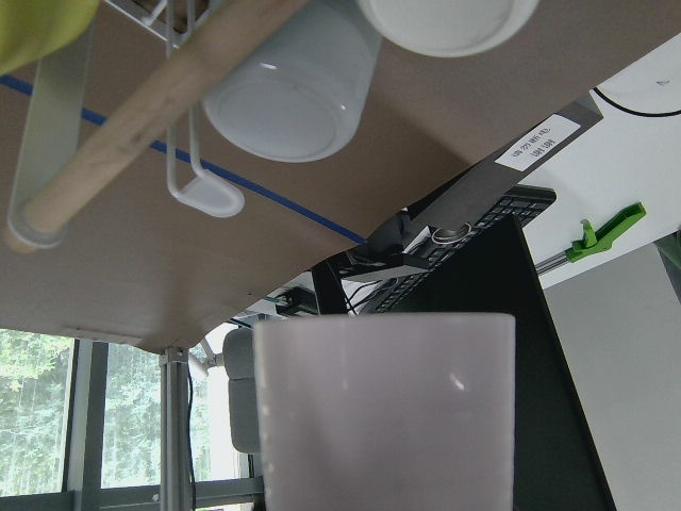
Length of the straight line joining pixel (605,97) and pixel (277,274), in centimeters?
43.3 centimeters

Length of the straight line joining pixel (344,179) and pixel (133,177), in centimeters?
18.6 centimeters

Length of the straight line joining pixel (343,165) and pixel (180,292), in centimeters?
28.6 centimeters

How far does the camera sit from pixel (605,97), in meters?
0.556 meters

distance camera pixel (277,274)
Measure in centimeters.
61.0 centimeters

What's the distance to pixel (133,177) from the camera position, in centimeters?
41.6 centimeters

